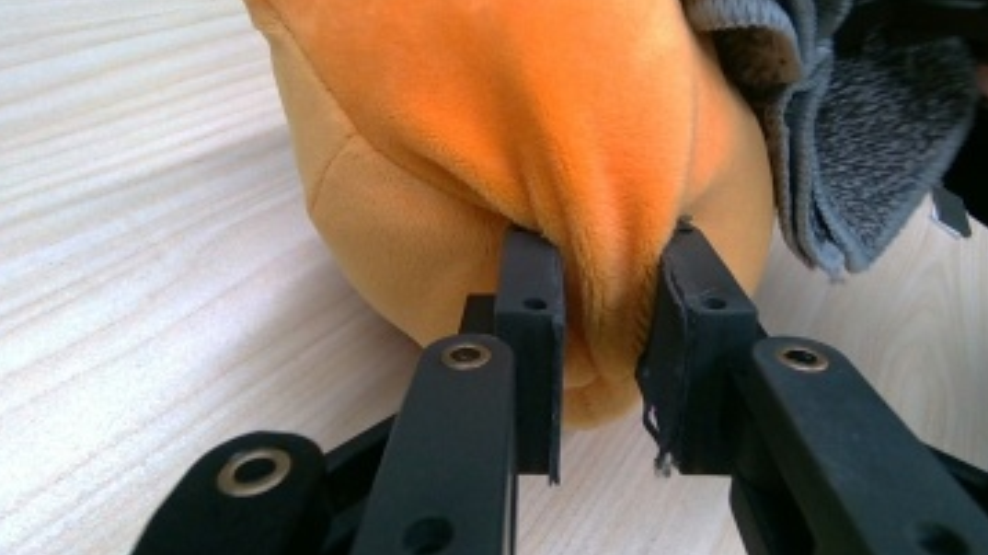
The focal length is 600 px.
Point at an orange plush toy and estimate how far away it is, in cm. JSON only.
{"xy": [509, 95], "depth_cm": 8.9}
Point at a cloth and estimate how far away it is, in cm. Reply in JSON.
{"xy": [865, 114], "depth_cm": 15.4}
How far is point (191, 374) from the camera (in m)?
0.146
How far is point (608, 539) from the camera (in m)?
0.156
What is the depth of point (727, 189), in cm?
10.8
